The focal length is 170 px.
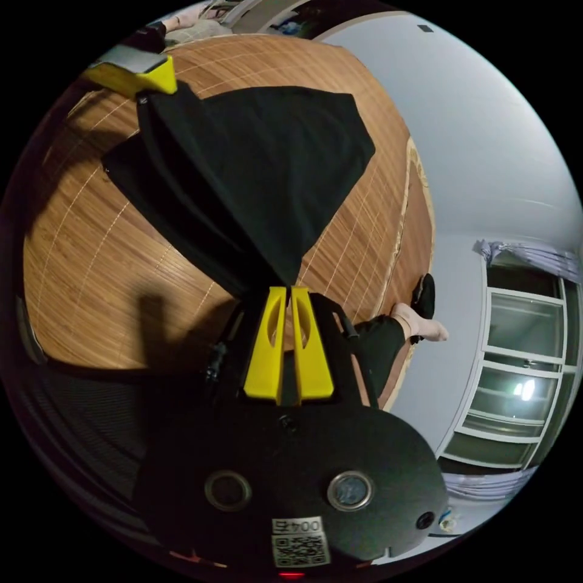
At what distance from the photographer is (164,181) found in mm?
145

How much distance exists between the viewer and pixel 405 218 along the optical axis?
0.650 meters

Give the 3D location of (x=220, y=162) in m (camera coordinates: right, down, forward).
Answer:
(-0.101, -0.183, 0.178)

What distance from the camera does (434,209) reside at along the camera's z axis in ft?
4.092

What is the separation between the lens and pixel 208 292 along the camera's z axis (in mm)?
210

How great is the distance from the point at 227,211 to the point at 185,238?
2.58 inches

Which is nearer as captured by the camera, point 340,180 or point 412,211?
point 340,180

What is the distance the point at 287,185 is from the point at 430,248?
1.535m

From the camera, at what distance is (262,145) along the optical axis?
8.13 inches

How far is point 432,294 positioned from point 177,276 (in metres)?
1.271

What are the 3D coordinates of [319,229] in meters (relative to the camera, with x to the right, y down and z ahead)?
(0.051, -0.129, 0.315)

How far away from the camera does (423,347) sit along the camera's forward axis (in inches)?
44.88

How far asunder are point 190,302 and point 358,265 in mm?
387

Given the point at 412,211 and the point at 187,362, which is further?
the point at 412,211

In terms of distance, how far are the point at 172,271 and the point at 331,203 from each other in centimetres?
31.8

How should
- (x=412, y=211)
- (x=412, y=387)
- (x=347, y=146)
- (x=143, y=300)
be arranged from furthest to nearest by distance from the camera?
(x=412, y=387) → (x=412, y=211) → (x=347, y=146) → (x=143, y=300)

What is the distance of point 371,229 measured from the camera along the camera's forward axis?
17.56 inches

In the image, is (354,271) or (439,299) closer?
(354,271)

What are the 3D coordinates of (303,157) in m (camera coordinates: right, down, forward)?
(0.020, -0.261, 0.259)

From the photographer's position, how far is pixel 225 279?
0.221 m

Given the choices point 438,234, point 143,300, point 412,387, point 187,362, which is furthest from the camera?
point 438,234

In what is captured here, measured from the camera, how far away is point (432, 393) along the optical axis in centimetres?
96.5

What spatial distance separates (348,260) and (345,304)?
4.21 inches
